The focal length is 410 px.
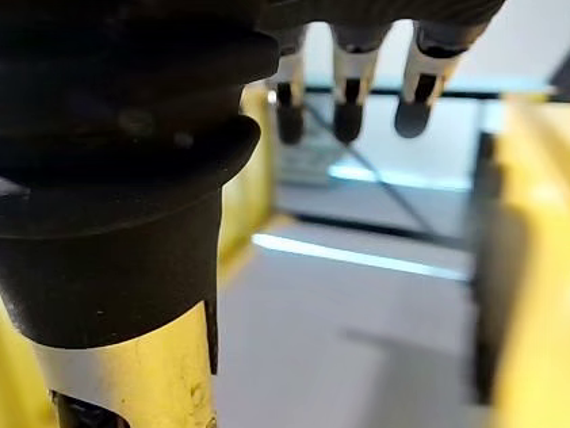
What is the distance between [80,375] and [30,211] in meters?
0.045

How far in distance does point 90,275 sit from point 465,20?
0.341 feet

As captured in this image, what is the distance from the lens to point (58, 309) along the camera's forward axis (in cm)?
7.6

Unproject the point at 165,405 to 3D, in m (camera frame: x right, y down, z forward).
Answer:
(-0.026, 0.042, 0.094)

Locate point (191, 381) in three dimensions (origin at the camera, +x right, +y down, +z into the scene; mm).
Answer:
(-22, 39, 98)

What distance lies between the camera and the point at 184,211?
7.2cm

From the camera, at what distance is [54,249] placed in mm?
69

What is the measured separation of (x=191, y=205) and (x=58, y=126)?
2.4cm

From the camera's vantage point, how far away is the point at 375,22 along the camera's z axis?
0.103 meters

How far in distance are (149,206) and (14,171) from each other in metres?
0.018

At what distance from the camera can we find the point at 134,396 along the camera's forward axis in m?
0.089

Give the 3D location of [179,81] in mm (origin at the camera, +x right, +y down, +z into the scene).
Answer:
(-14, -18, 55)

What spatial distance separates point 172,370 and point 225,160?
0.051 metres

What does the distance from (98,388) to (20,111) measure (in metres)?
0.061

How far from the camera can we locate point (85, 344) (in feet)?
0.264

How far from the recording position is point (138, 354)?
0.085 meters

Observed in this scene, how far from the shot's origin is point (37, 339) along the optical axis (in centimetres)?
8.1

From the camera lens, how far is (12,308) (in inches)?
3.08
